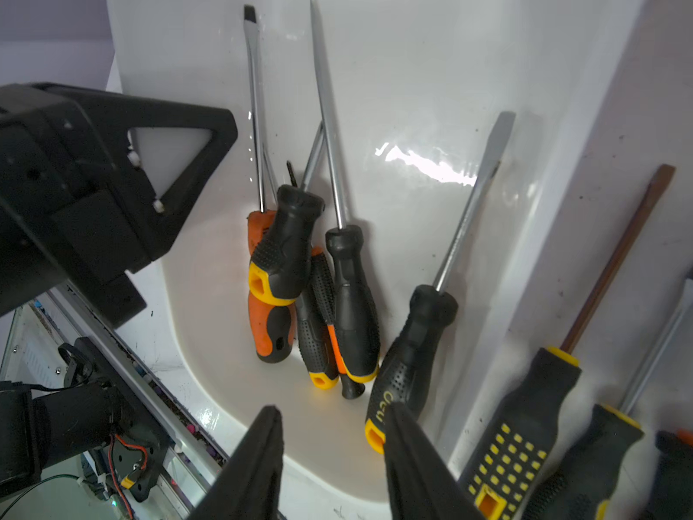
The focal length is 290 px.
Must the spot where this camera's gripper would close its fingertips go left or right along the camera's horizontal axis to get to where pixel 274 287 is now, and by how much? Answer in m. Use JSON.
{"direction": "left", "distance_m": 0.034}

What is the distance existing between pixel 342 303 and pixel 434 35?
4.95 inches

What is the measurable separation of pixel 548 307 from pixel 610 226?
1.86 inches

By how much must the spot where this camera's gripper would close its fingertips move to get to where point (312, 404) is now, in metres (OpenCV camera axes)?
(-0.017, 0.032, 0.082)

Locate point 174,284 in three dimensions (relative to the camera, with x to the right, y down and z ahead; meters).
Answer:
(-0.100, 0.013, 0.164)

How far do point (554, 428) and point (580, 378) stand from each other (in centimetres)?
3.1

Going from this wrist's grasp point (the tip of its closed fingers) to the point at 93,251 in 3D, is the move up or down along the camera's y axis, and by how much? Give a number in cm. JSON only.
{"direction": "up", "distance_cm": 5.2}

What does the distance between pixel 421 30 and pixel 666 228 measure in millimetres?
144

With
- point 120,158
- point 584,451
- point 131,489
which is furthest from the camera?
point 131,489

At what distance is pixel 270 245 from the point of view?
0.150 m

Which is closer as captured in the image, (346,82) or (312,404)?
(346,82)

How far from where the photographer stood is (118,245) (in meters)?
0.108

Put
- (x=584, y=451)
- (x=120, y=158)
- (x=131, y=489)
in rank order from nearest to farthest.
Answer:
(x=120, y=158) → (x=584, y=451) → (x=131, y=489)

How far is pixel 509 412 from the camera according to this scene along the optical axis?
149 mm

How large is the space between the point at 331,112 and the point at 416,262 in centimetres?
8.9

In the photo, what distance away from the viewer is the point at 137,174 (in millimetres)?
115

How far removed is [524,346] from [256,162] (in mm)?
185

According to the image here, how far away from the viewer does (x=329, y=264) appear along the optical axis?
0.567ft

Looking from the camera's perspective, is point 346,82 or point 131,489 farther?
point 131,489

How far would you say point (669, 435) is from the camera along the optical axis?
0.439ft

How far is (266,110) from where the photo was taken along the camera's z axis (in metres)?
0.173

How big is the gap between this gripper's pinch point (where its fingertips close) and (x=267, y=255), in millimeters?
84

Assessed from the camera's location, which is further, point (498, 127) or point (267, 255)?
point (267, 255)

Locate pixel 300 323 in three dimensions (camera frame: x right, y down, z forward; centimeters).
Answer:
(-2.9, 3.6, 18.1)

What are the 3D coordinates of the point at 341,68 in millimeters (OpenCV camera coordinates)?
(-3, -93, 150)

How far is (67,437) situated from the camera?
0.270m

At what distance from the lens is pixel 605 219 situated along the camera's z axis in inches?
6.11
